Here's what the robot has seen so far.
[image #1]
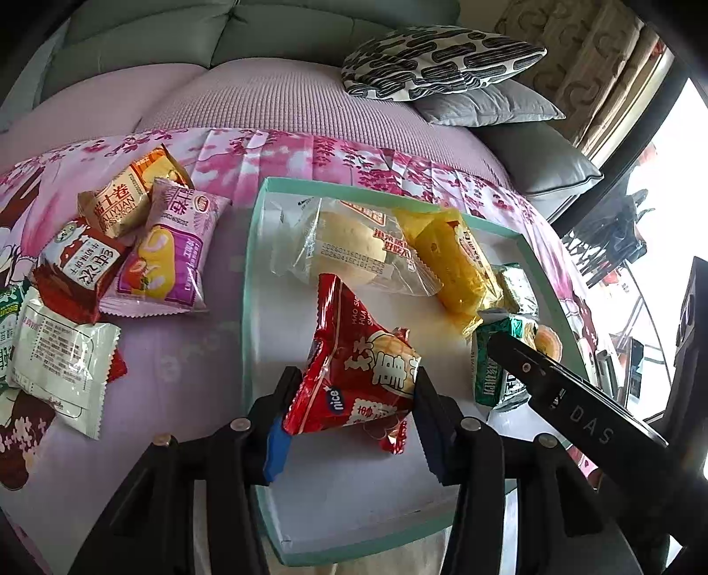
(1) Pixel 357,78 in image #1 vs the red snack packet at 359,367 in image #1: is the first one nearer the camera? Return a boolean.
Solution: False
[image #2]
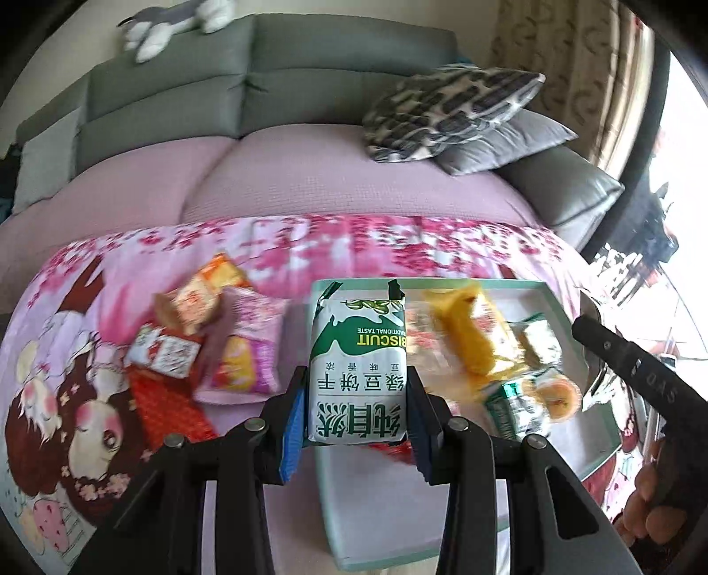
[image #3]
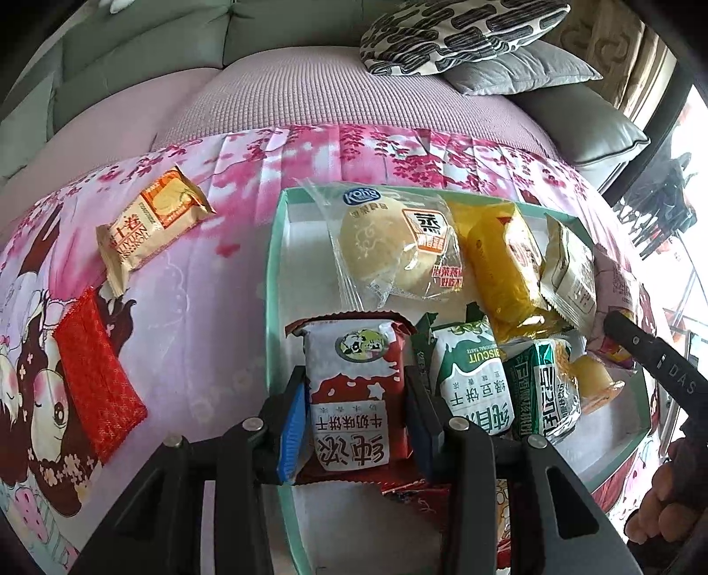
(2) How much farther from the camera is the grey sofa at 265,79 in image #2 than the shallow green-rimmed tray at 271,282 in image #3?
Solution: 49.7 centimetres
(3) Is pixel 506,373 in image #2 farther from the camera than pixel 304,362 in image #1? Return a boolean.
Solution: True
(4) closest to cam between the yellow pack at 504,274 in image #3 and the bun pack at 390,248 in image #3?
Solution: The bun pack
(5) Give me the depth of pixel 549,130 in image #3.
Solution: 36.8 centimetres
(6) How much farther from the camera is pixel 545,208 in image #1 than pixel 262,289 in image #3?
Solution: 37.7 centimetres
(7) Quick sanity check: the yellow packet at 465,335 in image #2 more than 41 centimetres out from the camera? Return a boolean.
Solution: False
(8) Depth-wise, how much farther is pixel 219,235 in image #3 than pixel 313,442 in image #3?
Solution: 7.9 centimetres
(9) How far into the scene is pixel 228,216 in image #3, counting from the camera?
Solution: 18.4 centimetres
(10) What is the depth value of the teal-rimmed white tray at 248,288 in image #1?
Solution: 13.3 centimetres
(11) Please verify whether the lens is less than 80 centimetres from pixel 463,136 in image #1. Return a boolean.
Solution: True
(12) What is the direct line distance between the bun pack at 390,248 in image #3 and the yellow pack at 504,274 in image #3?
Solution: 7.5 centimetres
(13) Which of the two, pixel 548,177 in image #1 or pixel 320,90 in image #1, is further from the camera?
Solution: Pixel 548,177 in image #1
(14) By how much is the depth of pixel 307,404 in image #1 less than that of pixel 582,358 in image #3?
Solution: 4.2 centimetres
